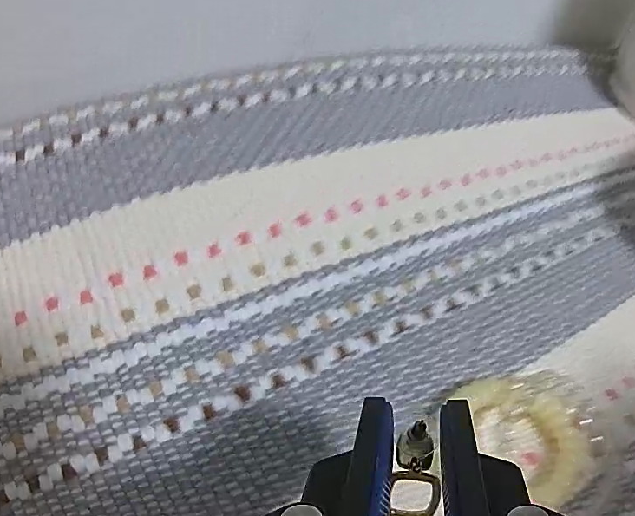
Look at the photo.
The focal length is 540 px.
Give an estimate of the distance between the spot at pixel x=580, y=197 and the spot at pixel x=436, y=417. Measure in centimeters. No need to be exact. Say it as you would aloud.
sixteen centimetres
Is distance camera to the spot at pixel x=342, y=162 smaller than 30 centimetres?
yep
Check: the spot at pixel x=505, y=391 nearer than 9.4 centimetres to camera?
nope
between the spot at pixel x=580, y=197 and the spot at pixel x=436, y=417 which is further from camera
the spot at pixel x=580, y=197
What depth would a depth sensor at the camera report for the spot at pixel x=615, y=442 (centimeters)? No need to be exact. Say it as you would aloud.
seventeen centimetres
